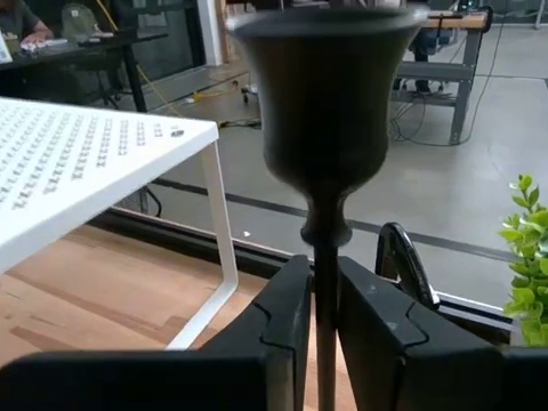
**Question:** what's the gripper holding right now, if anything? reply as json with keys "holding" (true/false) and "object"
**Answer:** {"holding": true, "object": "black candlestick"}

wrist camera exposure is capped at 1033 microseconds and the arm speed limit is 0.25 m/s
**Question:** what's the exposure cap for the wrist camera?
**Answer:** the wrist camera's exposure is capped at 1033 microseconds.

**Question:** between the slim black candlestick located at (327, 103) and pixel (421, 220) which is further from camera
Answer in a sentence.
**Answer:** Pixel (421, 220) is further away.

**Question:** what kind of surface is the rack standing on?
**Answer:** a light wooden tabletop

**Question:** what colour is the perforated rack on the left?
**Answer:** white

